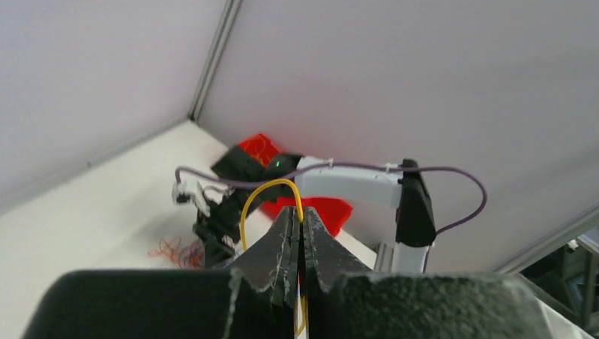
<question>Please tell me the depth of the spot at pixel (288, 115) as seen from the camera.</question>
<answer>93.8 cm</answer>
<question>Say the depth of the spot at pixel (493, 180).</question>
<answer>80.7 cm</answer>
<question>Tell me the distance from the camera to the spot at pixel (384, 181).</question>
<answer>47.8 cm</answer>
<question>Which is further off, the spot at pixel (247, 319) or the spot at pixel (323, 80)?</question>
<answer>The spot at pixel (323, 80)</answer>
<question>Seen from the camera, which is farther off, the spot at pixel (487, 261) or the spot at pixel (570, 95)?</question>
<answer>The spot at pixel (487, 261)</answer>
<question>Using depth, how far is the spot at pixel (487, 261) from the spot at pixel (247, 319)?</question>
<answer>106.9 cm</answer>
